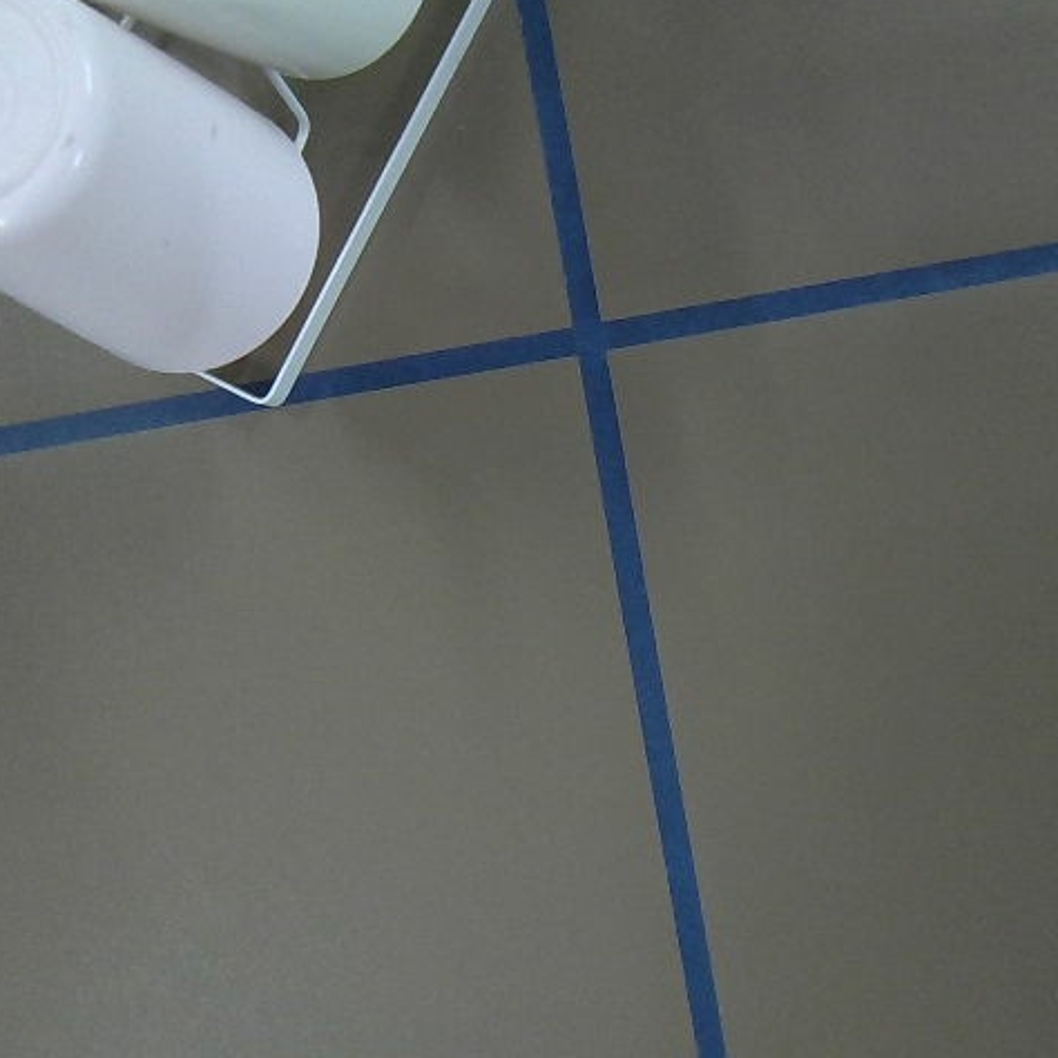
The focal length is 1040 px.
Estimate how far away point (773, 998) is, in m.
0.363
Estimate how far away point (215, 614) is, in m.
0.364
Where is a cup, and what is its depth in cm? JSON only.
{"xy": [54, 155], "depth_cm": 20.8}
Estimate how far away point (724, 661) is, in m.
0.360
